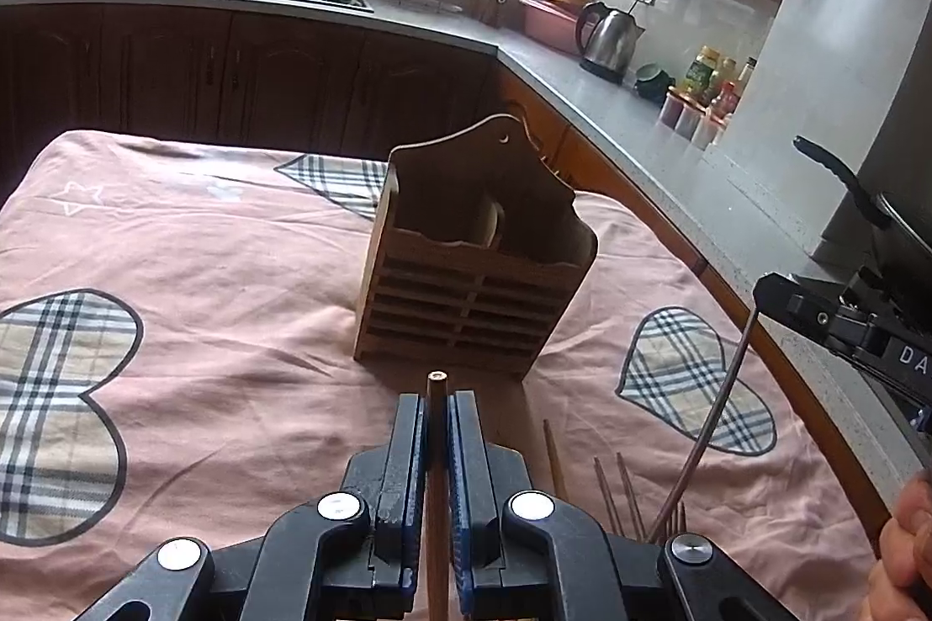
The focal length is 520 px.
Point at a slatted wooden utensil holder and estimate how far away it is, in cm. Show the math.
Pixel: (473, 295)
Opposite edges: (467, 370), (496, 115)
Size in pixels = sqrt((496 - 467)^2 + (370 - 115)^2) = 257 px
True size: about 19.4 cm
Distance from the camera = focal length * true size / size in pixels = 520 * 19.4 / 257 = 39.3 cm
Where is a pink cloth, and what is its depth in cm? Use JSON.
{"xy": [203, 262], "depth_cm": 41.3}
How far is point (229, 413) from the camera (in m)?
0.309
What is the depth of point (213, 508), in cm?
25.4
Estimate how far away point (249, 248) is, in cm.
44.3
